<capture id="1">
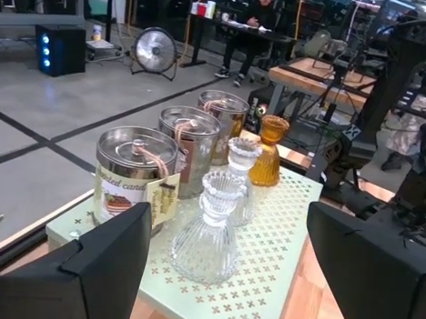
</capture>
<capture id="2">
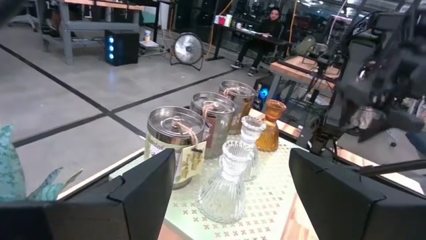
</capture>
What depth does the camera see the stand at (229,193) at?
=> ~26 centimetres.
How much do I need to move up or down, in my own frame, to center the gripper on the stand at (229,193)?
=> Down: 11 centimetres.
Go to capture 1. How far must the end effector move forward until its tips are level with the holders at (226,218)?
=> ~13 centimetres.
